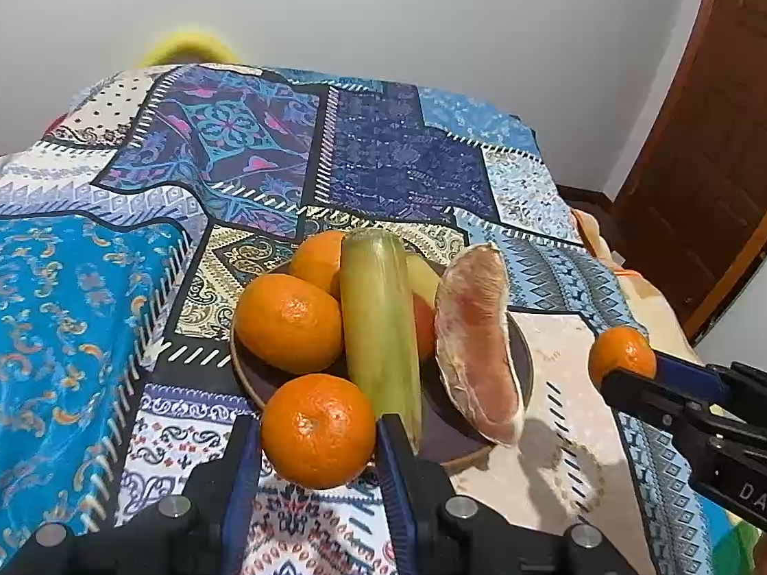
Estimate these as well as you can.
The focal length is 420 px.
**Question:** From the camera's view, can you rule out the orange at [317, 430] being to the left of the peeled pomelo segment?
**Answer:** no

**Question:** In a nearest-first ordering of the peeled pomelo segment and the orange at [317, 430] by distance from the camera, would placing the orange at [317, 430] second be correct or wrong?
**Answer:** wrong

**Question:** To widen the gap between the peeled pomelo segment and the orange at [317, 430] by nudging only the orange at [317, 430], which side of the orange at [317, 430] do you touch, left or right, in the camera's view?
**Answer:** right

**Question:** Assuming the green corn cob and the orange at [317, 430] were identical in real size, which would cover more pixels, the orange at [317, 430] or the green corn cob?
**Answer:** the orange

